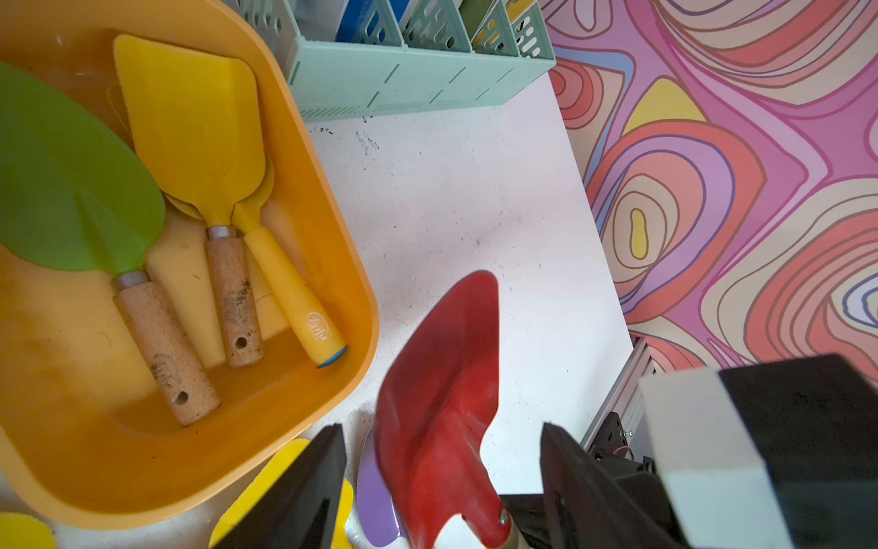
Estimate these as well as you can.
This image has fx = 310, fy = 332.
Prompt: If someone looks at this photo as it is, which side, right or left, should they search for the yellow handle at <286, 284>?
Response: left

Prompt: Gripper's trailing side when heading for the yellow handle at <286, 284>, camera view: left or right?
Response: right

